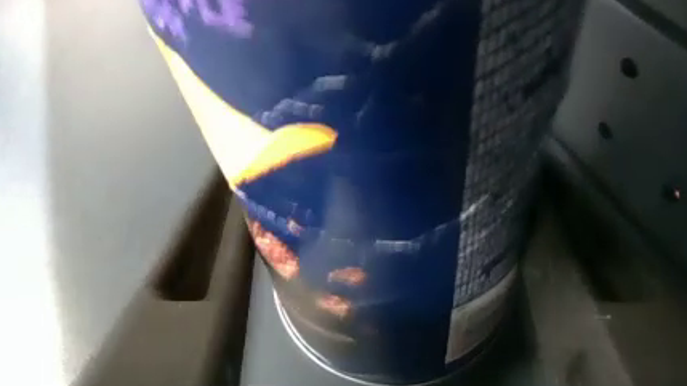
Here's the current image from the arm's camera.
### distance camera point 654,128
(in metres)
It's about 0.123 m away.

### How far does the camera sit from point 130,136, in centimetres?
It's 18.6 cm away.

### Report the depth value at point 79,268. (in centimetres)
15.6 cm from the camera.

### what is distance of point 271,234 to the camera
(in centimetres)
Roughly 8.1 cm.

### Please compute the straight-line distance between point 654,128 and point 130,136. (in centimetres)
Approximately 16.4 cm.

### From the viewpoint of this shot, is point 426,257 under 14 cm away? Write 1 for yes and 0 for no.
1

